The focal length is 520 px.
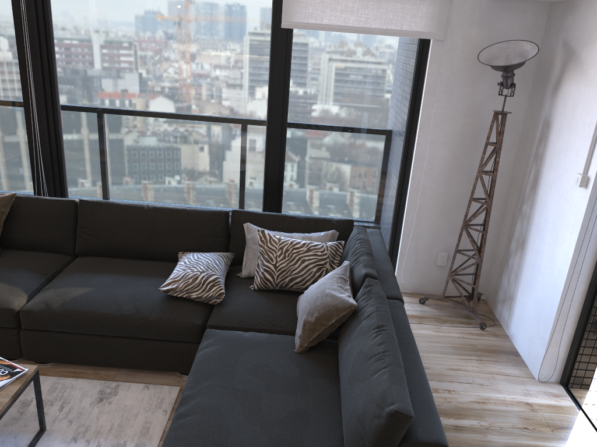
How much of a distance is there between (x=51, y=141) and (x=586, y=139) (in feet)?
11.0

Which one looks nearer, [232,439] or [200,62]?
[232,439]

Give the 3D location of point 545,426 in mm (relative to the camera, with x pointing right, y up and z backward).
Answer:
(1249, -988, -2615)

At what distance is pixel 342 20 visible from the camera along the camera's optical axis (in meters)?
3.23

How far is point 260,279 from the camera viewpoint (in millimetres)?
2923

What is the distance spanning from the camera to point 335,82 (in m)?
3.45

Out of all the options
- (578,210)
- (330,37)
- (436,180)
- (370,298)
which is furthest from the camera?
(436,180)

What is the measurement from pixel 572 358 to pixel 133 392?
2377 millimetres

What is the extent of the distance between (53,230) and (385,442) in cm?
251

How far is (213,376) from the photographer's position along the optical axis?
2204mm

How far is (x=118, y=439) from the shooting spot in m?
2.33

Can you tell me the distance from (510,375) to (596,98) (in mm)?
1584

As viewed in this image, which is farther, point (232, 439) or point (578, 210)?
point (578, 210)

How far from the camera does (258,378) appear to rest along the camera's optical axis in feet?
7.24

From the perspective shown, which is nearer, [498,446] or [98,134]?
[498,446]

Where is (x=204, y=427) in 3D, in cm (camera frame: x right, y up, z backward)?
(-35, -73, -192)

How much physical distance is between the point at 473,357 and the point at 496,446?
29.2 inches

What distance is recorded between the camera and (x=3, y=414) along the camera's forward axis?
1.98 metres

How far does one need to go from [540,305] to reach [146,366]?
7.35 ft

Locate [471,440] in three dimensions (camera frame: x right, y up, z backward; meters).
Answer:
(0.83, -1.01, -2.49)

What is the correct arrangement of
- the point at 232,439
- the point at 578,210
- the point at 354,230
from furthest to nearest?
the point at 354,230, the point at 578,210, the point at 232,439

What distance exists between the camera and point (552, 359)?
2.92m

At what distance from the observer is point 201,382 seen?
2.18m
